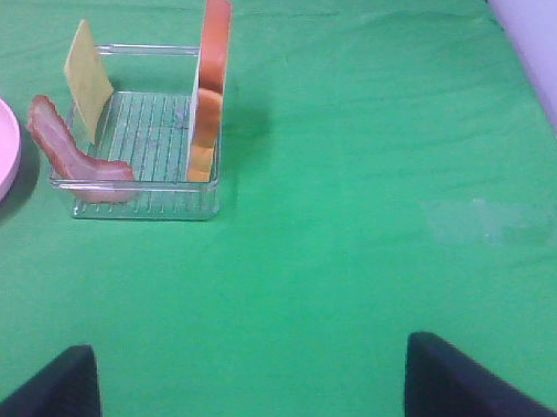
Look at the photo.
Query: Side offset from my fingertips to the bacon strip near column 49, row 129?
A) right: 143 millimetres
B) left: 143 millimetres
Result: B) left: 143 millimetres
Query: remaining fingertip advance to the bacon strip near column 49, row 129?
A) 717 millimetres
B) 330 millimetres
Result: B) 330 millimetres
